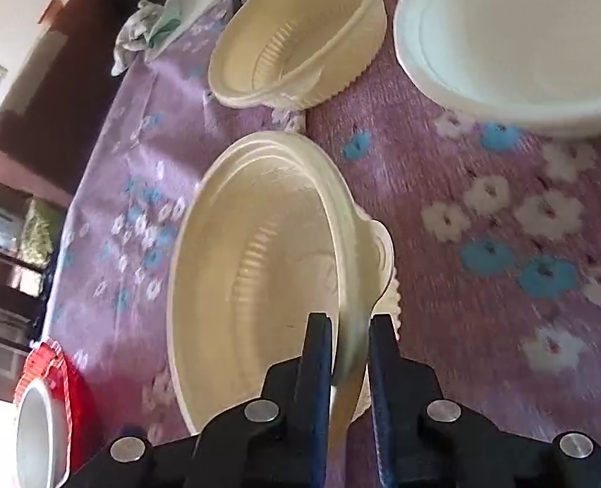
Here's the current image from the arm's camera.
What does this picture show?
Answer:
A black gripper holds the rim of a cream plastic bowl above a purple flowered cloth, with other containers nearby.
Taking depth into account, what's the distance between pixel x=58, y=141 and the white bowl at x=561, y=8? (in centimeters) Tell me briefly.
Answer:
Close to 156.6 centimetres.
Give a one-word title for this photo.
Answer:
Bowls
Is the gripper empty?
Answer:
No, it's holding something.
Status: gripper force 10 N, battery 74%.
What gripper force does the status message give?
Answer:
10 N
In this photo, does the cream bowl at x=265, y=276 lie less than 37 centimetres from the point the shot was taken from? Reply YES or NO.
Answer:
YES
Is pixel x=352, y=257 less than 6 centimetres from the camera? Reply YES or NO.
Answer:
NO
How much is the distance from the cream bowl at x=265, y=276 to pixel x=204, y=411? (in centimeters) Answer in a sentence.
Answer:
I'd say 6.5 centimetres.
